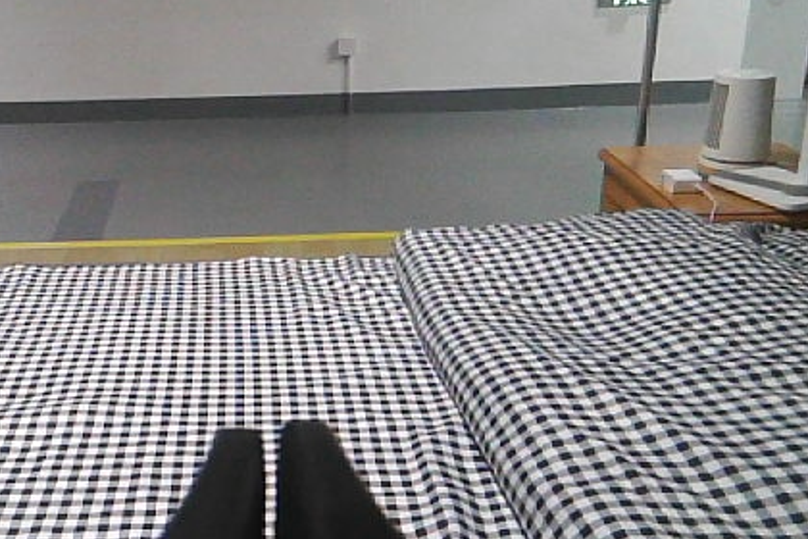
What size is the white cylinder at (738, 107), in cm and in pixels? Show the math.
True size ~ 17.3 cm
Endpoints: (734, 162), (742, 70)
Size in pixels = sqrt((742 - 734)**2 + (162 - 70)**2) = 92 px
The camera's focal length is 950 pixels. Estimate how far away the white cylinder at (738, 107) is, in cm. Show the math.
Distance from the camera = focal length * true size / size in pixels = 950 * 17.3 / 92 = 178.6 cm
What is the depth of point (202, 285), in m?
1.40
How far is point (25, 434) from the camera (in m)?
1.02
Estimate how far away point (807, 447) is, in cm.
80.8
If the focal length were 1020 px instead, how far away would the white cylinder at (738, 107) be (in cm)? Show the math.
Distance from the camera = focal length * true size / size in pixels = 1020 * 17.3 / 92 = 191.8 cm
